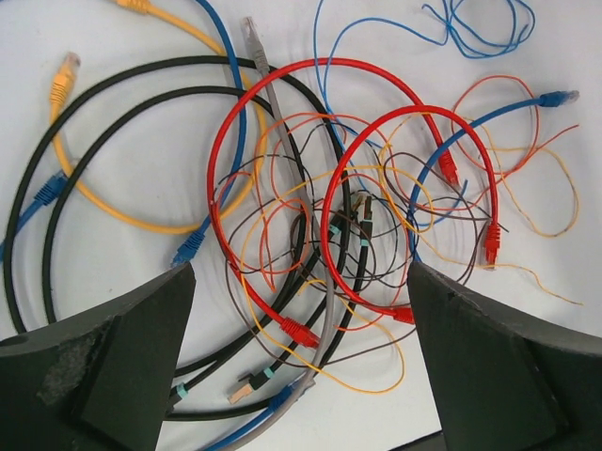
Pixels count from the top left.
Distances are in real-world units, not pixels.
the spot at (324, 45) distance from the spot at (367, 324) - 25 centimeters.
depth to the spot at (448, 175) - 34 centimeters.
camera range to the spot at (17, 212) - 27 centimeters.
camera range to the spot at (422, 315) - 13 centimeters.
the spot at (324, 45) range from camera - 33 centimeters.
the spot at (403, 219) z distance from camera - 32 centimeters.
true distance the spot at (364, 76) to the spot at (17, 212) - 30 centimeters.
